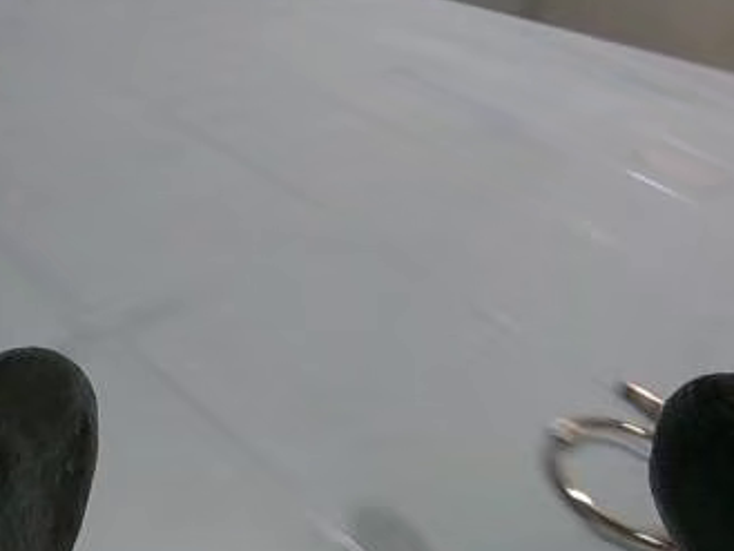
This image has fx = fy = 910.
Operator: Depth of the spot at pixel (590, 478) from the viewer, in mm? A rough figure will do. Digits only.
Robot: 208
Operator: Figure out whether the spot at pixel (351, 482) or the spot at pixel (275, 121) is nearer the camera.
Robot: spot at pixel (351, 482)
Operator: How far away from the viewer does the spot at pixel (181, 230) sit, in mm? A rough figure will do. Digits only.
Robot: 265
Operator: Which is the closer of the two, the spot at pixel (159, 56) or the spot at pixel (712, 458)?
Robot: spot at pixel (712, 458)
